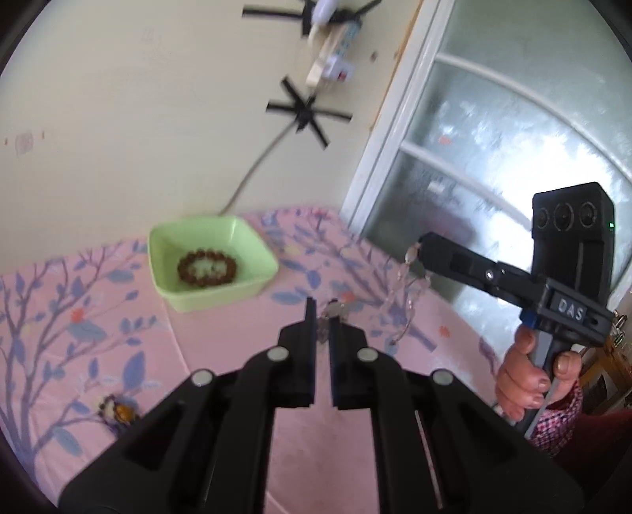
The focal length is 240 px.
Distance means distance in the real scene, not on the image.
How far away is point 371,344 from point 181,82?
0.477 metres

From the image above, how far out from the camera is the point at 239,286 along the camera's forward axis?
0.956ft

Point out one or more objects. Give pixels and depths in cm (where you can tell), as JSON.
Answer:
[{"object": "clear-bead strand", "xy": [399, 293]}, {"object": "green tray", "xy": [253, 287], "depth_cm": 31.7}]

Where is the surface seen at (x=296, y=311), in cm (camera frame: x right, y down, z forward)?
(-3.3, 8.9, 35.0)

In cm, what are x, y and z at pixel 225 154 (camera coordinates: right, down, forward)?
(-16.2, -16.7, 37.9)

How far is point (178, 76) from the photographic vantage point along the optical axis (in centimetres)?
23.6

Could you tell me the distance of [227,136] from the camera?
360 mm

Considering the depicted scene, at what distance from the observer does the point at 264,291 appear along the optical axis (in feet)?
1.193

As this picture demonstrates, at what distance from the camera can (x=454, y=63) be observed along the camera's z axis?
402mm

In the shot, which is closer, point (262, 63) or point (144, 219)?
point (262, 63)

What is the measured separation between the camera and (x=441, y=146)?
0.511 meters

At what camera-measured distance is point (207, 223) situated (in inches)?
15.27

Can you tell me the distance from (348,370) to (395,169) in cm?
62.5

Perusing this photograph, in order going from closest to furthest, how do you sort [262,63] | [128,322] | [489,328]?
[128,322], [262,63], [489,328]

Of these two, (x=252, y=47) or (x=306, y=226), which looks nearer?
(x=252, y=47)

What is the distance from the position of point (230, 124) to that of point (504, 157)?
0.575 meters

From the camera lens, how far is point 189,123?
29.7 cm

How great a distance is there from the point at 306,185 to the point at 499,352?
689 mm
